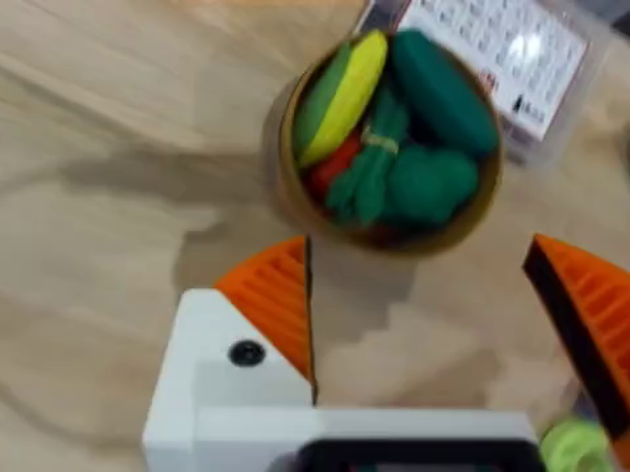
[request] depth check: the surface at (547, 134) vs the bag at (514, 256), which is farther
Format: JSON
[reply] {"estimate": null}
